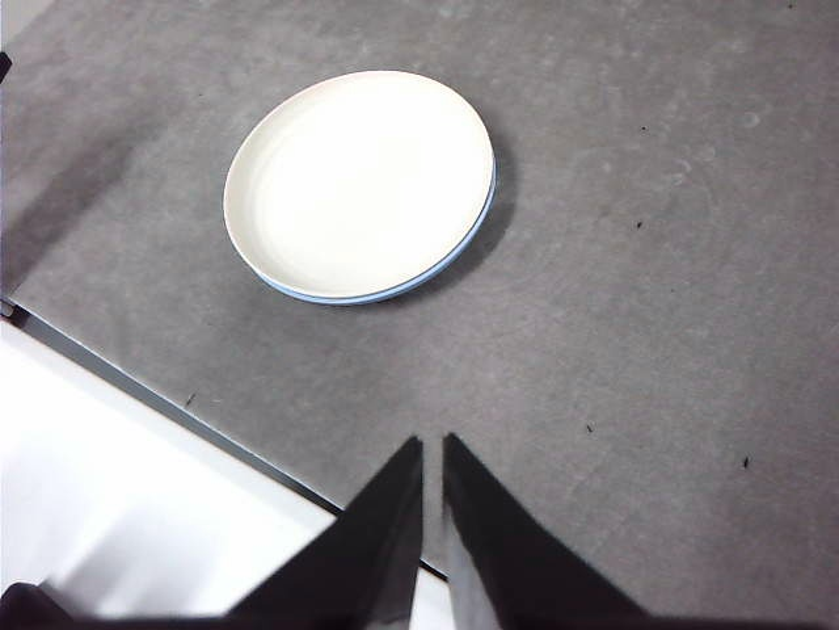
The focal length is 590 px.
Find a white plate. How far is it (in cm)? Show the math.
Pixel: (357, 184)
Edges: (237, 250), (484, 126)
Size in pixels = √((484 - 237)² + (250 - 126)²) = 276 px
Real size ≈ 20.2 cm
Depth = focal length · real size / size in pixels = 590 · 20.2 / 276 = 43.2 cm
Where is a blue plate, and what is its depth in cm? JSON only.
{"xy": [439, 267], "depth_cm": 39.6}
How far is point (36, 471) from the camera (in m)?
0.41
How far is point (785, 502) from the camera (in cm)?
30.4
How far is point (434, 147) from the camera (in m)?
0.46
